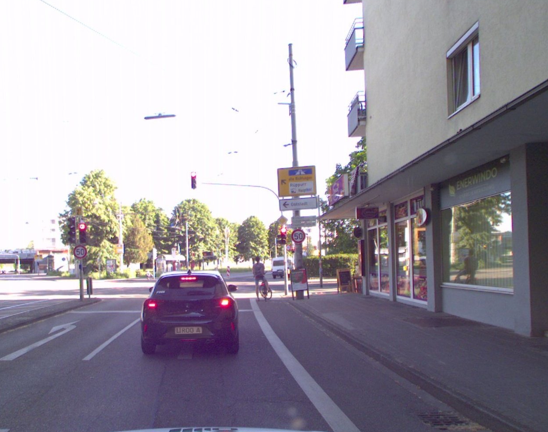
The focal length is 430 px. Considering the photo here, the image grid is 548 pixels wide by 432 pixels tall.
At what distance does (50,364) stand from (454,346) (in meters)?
6.30

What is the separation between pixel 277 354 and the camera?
7.11 meters

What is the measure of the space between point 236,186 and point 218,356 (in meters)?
14.6

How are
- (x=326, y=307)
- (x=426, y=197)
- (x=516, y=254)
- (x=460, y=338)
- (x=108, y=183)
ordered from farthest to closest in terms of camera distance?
(x=108, y=183)
(x=326, y=307)
(x=426, y=197)
(x=516, y=254)
(x=460, y=338)

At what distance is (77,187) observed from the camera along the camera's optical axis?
54.8 meters

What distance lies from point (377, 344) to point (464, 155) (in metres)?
3.78

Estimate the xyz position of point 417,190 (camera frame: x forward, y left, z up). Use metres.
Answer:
(12.43, -3.66, 0.61)

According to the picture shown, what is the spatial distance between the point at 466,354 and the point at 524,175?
10.9 ft

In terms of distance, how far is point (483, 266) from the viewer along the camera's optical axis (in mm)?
10618

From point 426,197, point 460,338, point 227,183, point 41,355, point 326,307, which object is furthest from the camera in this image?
point 227,183

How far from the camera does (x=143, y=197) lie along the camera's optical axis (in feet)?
246

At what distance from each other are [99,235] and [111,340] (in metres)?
53.5

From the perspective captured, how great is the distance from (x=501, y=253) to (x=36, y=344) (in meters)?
9.79

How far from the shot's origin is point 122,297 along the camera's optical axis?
19148mm

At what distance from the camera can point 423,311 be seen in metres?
11.2

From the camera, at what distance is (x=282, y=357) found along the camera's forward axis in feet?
22.7

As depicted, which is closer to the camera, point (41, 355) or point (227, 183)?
point (41, 355)

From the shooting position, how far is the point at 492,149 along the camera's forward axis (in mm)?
8469

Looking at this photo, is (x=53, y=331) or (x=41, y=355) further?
(x=53, y=331)

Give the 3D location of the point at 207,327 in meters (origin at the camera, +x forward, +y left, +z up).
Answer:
(6.88, 1.15, -1.83)

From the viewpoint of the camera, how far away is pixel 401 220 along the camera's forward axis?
13981mm

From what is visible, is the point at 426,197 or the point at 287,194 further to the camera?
the point at 287,194

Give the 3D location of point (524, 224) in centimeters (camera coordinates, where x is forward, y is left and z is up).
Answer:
(803, -405, -20)
